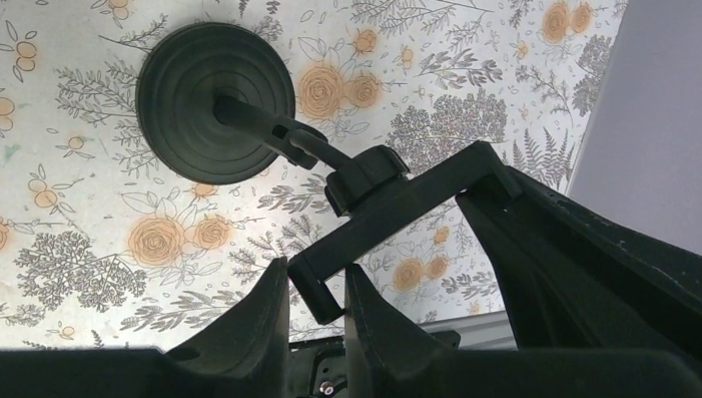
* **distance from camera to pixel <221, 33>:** 28.7 cm
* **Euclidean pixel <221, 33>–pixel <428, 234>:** 28.3 cm
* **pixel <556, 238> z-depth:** 13.0 cm
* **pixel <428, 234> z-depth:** 46.1 cm
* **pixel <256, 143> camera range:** 32.0 cm
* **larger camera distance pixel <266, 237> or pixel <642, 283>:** Pixel <266, 237>
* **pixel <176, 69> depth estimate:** 27.8 cm
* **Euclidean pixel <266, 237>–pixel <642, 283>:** 28.8 cm
